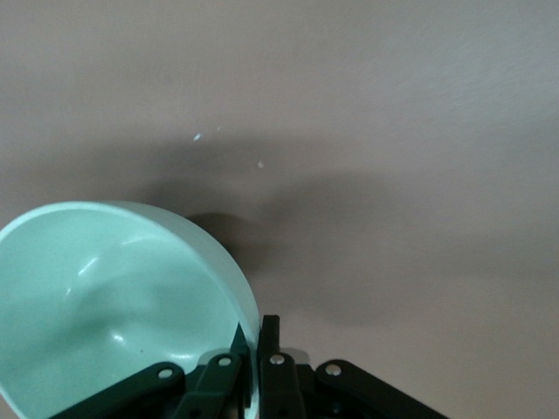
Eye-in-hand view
Depth comparison of the surface at column 224, row 259 and the surface at column 176, row 260: the farther is the surface at column 176, row 260.
The surface at column 492, row 370 lies at roughly 11.4 inches from the camera.
Seen from the camera, the surface at column 321, row 219 lies at a depth of 11.0 inches.
Seen from the camera, the surface at column 348, row 240 lies at a depth of 11.0 inches.
Along the camera's viewing axis, the surface at column 58, row 73 is 11.1 inches out.
The distance between the lens and the surface at column 514, row 206 is 9.8 inches.
